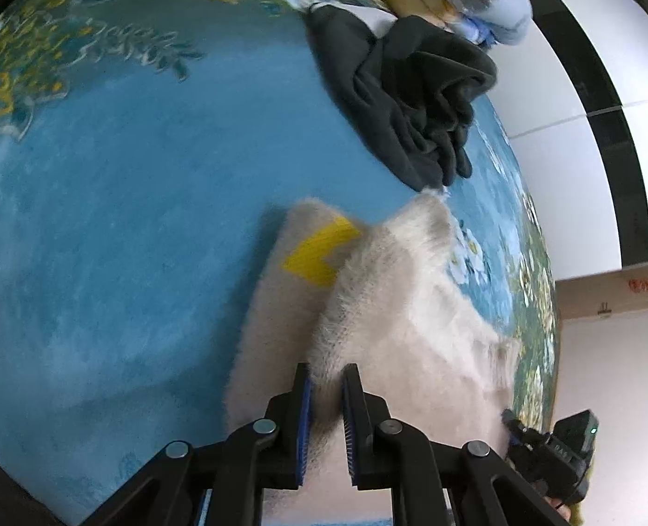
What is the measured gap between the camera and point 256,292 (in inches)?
6.39

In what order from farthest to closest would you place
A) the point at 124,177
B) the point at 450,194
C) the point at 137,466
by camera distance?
the point at 450,194, the point at 124,177, the point at 137,466

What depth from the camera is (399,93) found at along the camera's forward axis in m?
0.284

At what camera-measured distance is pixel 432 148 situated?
1.057ft

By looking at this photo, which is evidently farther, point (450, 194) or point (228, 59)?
point (450, 194)

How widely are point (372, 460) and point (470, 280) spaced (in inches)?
14.89

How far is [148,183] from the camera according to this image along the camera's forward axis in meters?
0.132

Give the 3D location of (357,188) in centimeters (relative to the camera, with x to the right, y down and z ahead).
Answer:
(2.9, -6.6, 24.8)

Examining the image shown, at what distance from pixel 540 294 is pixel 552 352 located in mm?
358

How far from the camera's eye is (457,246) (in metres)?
0.371

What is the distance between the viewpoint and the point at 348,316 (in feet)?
0.403

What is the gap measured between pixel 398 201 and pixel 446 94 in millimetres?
147

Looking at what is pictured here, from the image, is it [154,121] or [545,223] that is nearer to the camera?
[154,121]

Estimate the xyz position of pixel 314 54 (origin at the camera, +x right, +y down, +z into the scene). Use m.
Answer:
(-0.010, -0.240, 0.263)

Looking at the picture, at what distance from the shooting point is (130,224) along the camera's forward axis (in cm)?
12.2

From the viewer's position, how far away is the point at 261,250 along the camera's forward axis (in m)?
0.172

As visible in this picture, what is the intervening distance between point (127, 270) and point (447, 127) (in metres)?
0.355
